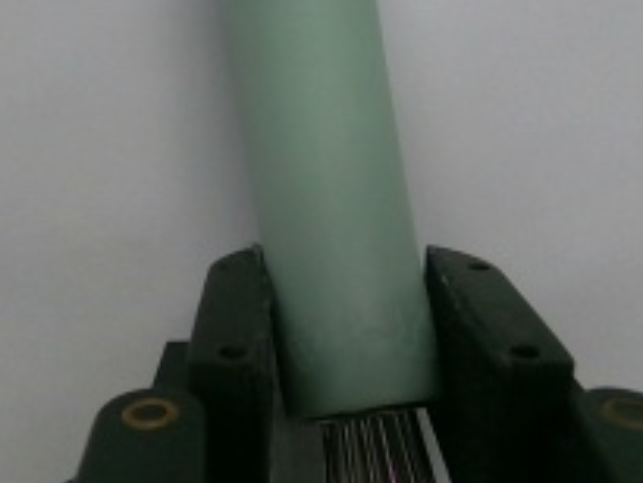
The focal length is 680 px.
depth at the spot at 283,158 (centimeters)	8.4
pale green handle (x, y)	324,158
